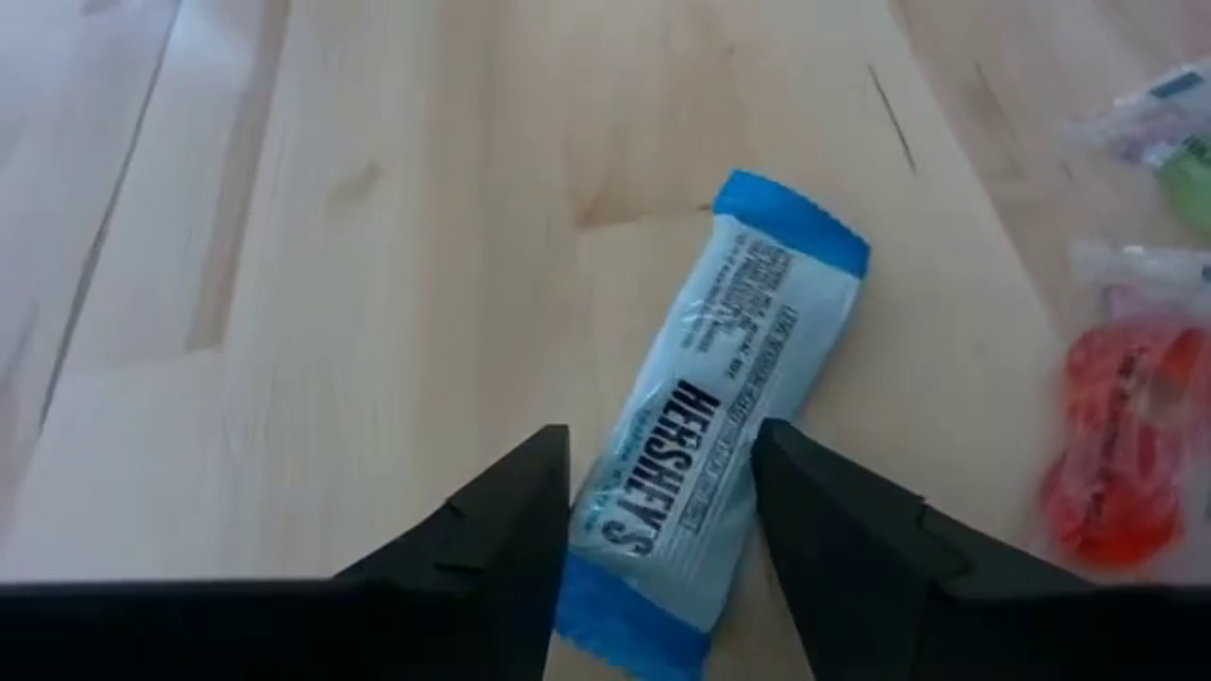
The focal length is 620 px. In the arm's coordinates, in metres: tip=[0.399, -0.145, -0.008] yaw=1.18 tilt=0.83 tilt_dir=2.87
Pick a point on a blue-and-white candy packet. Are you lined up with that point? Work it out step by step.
Blue-and-white candy packet: pixel (729, 409)
Where the gripper would land, going straight down: (667, 452)
Error right in the picture ≈ 0.011 m
Error up in the picture ≈ 0.003 m
Picture right, in the arm's axes = (cos(yaw), sin(yaw)) = (cos(1.18), sin(1.18)) = (0.381, 0.925)
Picture up, in the arm's axes = (-sin(yaw), cos(yaw)) = (-0.925, 0.381)
Move = error right * picture right + error up * picture up = 0.011 * (0.381, 0.925) + 0.003 * (-0.925, 0.381) = (0.001, 0.011) m
Target = tip + move = (0.399, -0.145) + (0.001, 0.011) = (0.400, -0.134) m
Length of the move = sqrt(0.001^2 + 0.011^2) = 0.011 m
Lined up (within 0.02 m)? 0.011 < 0.02, so yes
